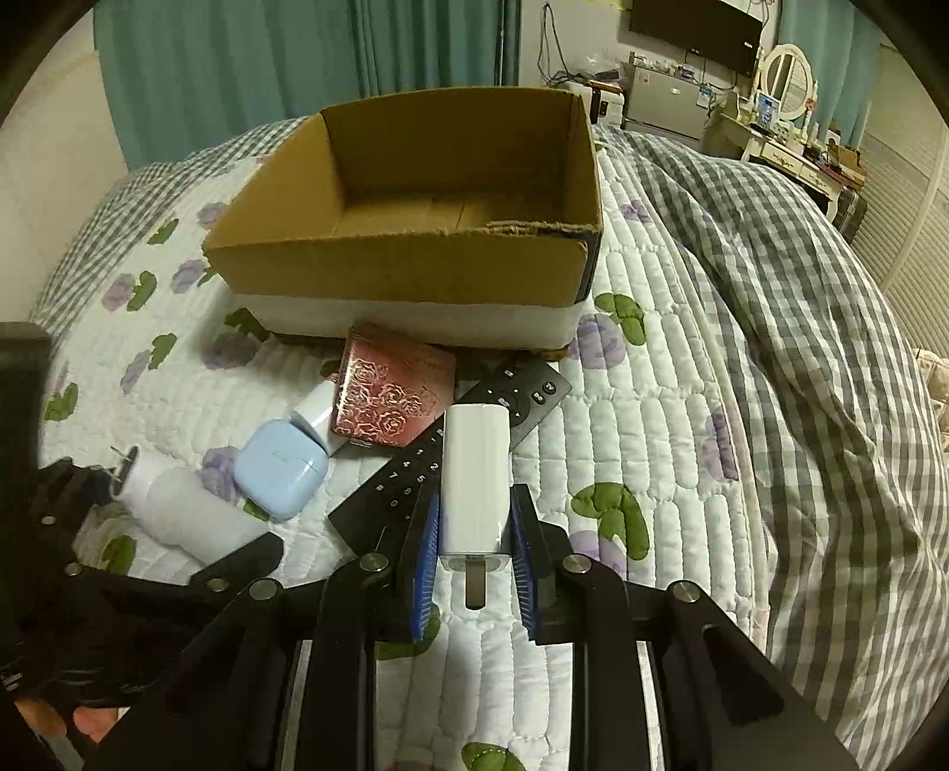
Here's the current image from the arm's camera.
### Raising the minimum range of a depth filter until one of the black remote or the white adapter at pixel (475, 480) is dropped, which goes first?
the white adapter

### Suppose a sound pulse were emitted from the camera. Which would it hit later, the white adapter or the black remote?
the black remote

